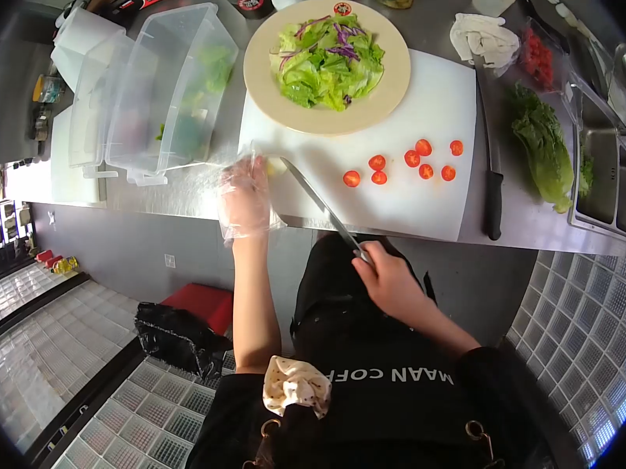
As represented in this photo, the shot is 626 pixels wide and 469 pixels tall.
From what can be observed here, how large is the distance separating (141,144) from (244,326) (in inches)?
16.19

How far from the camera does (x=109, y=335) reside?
1038 mm

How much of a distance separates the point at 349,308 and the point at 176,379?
117.3cm

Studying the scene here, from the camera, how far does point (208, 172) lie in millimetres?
411

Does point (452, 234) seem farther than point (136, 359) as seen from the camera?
No

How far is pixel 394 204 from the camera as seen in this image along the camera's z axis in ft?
1.224

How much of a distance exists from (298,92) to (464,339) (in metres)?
0.445

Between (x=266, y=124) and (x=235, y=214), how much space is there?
159mm

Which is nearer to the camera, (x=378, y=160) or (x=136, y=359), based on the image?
(x=378, y=160)

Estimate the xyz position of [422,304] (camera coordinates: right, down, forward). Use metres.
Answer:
(0.151, 0.098, 0.298)

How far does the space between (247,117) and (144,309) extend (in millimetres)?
1192

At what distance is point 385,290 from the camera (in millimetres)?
302

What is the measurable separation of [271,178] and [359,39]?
0.257m

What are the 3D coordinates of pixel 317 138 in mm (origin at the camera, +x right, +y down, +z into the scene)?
(7, -148, 353)

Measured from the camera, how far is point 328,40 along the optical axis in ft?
0.863

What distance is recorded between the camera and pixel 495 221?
354 millimetres

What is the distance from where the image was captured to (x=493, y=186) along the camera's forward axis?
0.345m

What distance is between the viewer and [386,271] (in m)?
0.307

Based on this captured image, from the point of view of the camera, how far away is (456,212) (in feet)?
1.183

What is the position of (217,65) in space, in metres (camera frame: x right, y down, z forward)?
(-0.179, -0.313, 0.341)
